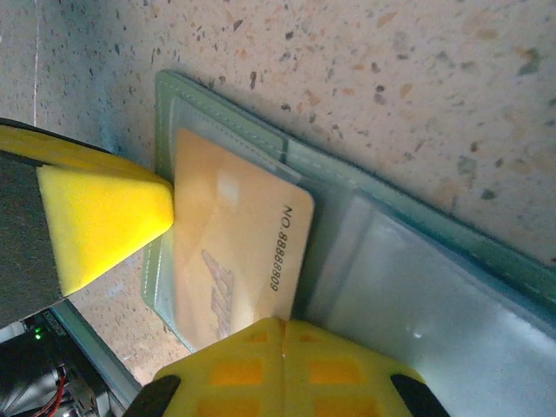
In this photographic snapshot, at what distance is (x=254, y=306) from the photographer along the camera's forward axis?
100 millimetres

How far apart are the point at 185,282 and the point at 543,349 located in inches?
4.17

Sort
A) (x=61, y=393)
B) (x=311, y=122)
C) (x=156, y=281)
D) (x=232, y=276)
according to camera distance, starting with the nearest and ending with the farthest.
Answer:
(x=311, y=122) → (x=232, y=276) → (x=156, y=281) → (x=61, y=393)

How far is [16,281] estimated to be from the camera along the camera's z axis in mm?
86

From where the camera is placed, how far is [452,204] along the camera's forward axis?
0.06 m

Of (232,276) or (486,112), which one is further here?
(232,276)

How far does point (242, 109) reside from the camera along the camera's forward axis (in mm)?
92

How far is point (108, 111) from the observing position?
0.15 m

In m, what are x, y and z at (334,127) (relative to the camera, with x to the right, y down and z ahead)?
(0.012, -0.019, 0.076)

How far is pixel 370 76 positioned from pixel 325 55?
0.47 inches

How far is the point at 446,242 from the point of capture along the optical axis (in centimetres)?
6.4

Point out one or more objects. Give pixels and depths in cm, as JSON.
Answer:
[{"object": "open card holder", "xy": [208, 108], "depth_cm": 9.8}]

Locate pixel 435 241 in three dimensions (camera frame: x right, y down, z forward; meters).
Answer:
(0.030, 0.006, 0.065)

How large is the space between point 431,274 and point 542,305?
0.02m

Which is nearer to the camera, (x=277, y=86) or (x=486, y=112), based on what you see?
(x=486, y=112)

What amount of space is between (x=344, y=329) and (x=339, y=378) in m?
0.02

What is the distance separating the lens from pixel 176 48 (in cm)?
10.5

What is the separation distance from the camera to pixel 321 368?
70 mm
